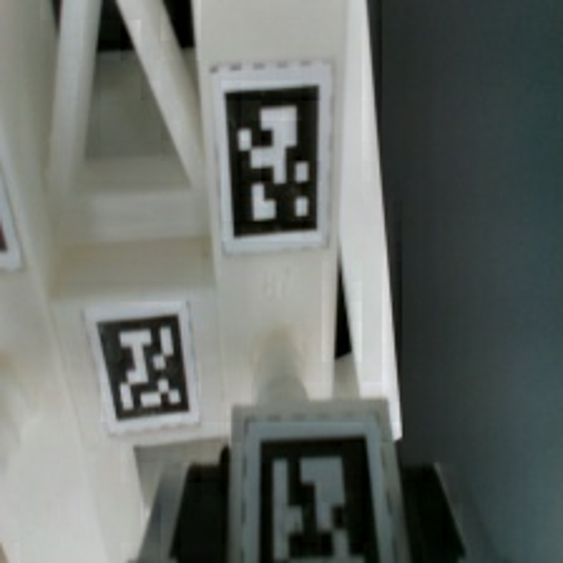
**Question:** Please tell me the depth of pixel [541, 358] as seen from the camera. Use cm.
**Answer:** 25.4 cm.

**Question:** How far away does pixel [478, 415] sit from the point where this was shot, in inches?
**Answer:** I'd say 10.5 in.

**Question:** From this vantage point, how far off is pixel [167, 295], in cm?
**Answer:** Roughly 10.3 cm from the viewpoint.

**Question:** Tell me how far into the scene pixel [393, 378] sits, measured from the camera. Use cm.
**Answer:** It's roughly 20.7 cm from the lens.

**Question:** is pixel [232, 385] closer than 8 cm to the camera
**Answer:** No.

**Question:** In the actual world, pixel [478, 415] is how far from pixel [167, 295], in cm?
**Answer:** Somewhere around 23.5 cm.

